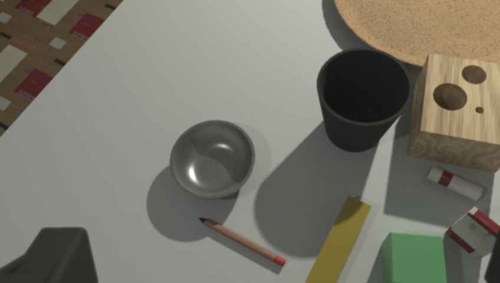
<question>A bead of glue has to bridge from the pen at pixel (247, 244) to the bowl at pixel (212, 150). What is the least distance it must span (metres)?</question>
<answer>~0.02 metres.</answer>
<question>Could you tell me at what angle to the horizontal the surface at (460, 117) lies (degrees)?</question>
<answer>~0°.</answer>
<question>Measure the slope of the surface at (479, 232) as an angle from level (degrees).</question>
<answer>~90°.</answer>
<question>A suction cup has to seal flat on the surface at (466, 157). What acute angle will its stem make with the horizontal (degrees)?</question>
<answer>~0°.</answer>
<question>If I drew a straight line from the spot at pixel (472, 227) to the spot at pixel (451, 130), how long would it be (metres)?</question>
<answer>~0.09 metres.</answer>
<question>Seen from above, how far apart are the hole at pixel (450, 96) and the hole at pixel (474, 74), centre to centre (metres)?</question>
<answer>~0.04 metres.</answer>
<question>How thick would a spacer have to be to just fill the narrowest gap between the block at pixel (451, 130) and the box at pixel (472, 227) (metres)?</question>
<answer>~0.07 metres.</answer>
